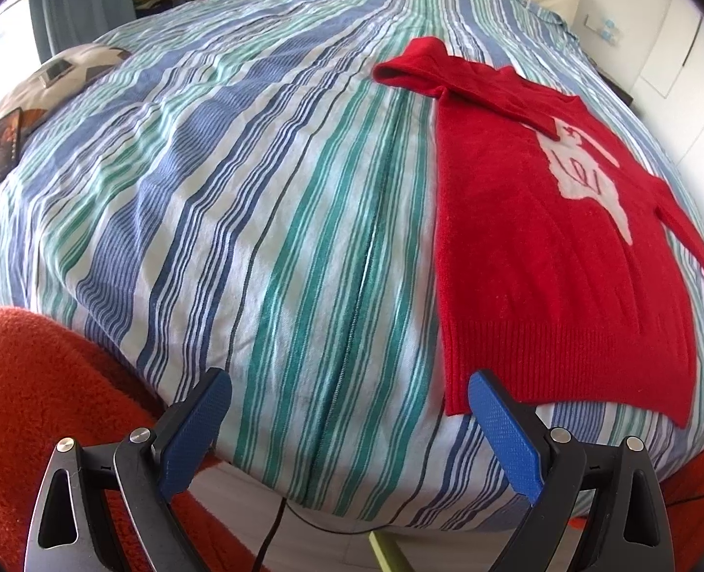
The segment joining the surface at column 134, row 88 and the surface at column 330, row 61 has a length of two hundred eighty-four millimetres.
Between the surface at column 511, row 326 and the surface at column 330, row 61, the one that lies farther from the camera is the surface at column 330, row 61.
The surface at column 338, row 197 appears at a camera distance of one hundred eighty-nine millimetres.
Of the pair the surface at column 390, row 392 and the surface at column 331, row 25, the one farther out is the surface at column 331, row 25.
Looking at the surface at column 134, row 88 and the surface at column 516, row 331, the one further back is the surface at column 134, row 88.
